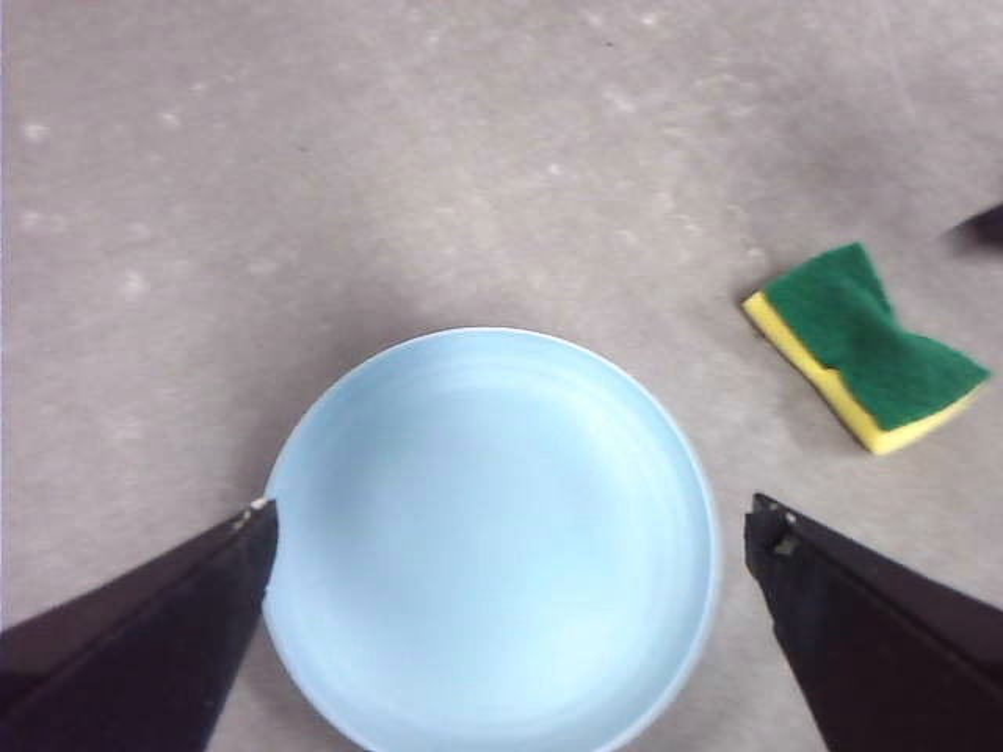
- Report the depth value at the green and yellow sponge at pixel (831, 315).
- 0.371m.
